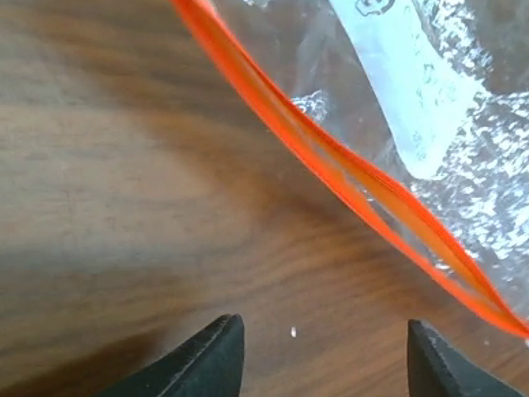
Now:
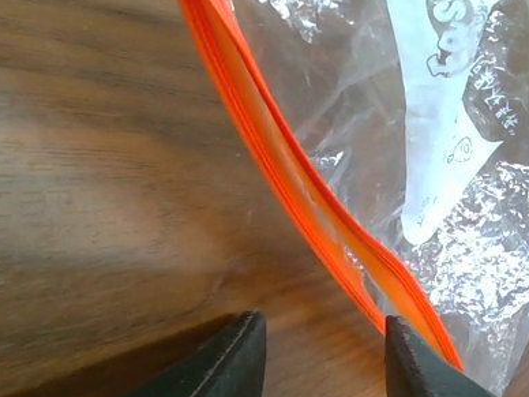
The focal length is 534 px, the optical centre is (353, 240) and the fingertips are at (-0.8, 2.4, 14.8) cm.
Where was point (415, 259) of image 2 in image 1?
[426, 193]
